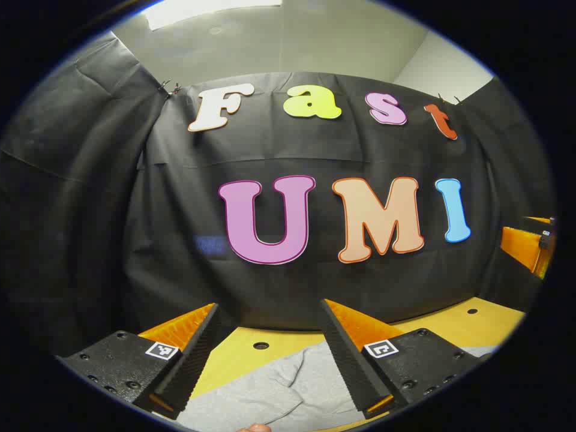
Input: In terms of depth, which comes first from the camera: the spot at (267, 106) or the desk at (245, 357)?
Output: That would be the desk at (245, 357).
